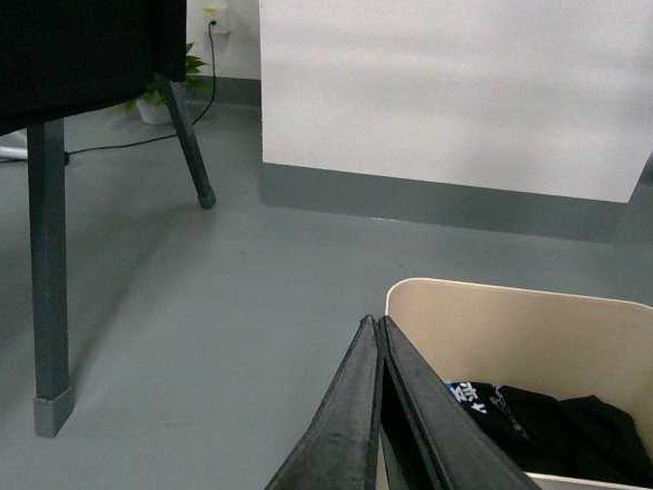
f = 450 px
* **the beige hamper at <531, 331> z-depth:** 0.59 m
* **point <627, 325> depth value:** 0.56 m
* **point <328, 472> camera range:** 0.06 m
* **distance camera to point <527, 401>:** 0.61 m
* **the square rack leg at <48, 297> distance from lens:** 0.58 m
